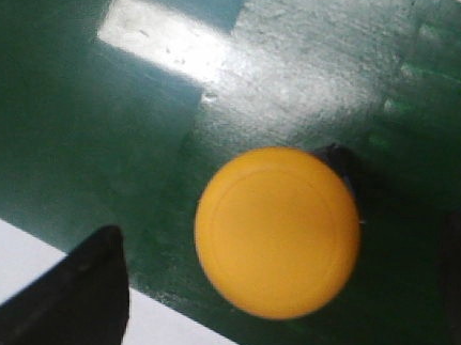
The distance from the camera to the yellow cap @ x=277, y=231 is 4.1 inches.
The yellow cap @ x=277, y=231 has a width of 1.4 inches.
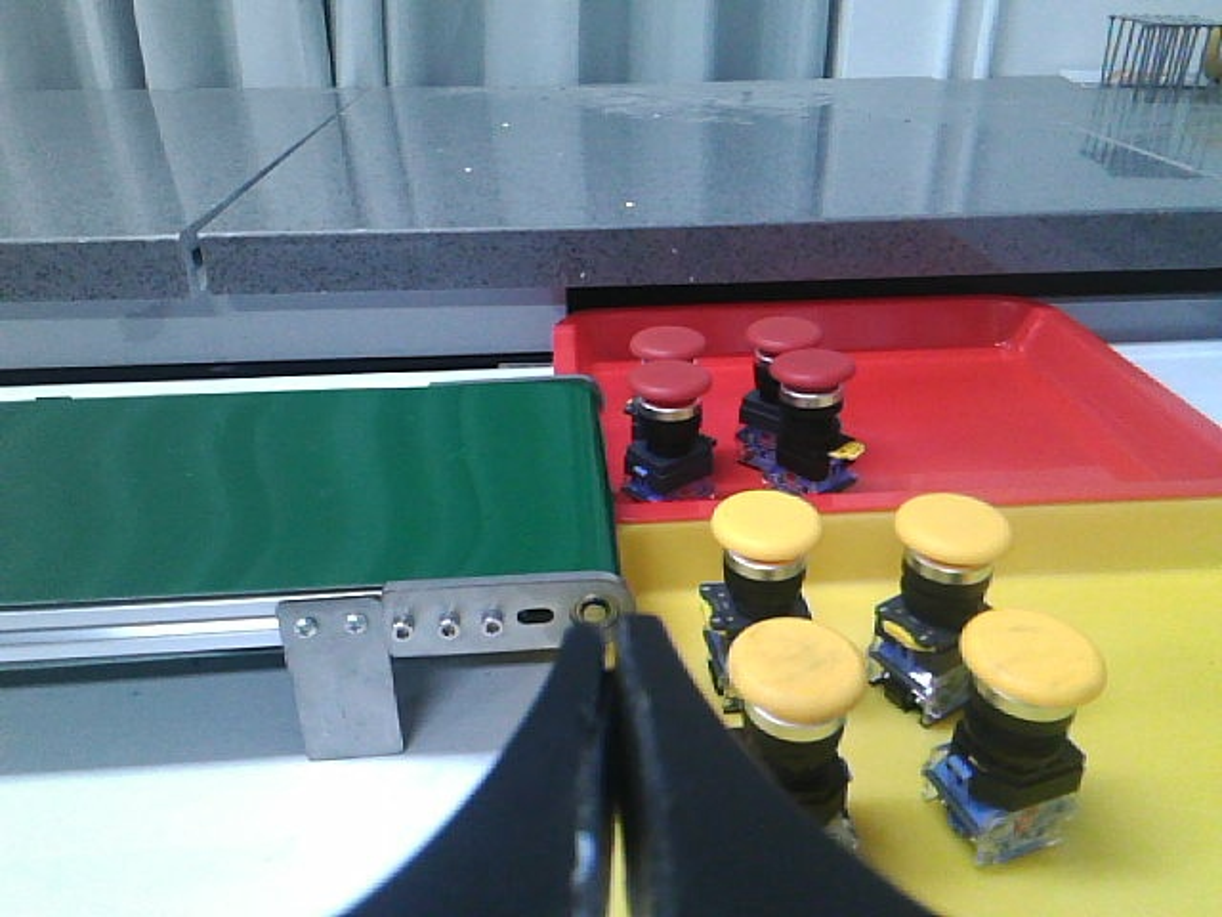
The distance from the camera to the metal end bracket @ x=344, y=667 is 12.3 inches.
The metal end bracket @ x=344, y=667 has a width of 1.3 inches.
